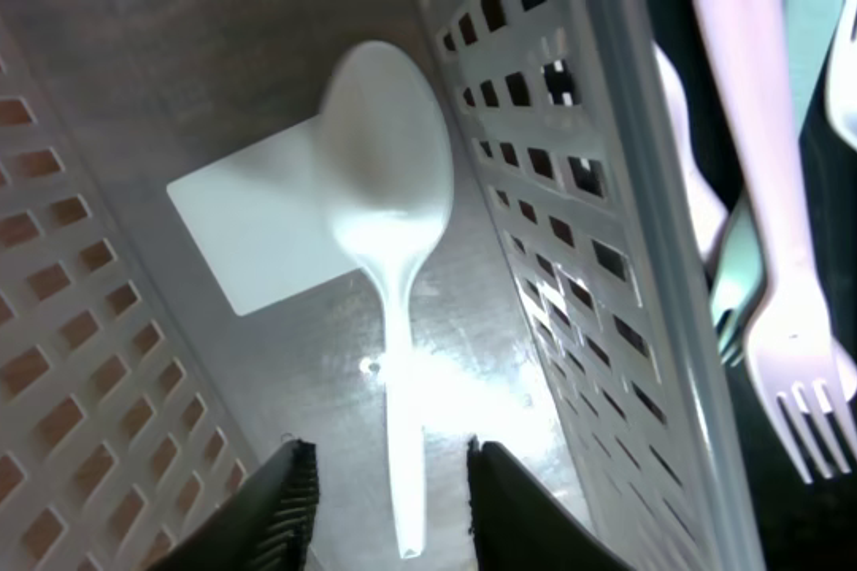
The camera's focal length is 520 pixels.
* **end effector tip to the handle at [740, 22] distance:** 135 mm
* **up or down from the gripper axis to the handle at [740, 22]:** up
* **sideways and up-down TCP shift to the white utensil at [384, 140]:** 0 mm right, 45 mm up
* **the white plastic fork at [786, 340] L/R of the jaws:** right
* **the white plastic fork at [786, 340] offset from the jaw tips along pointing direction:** 60 mm
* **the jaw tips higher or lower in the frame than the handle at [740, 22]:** lower
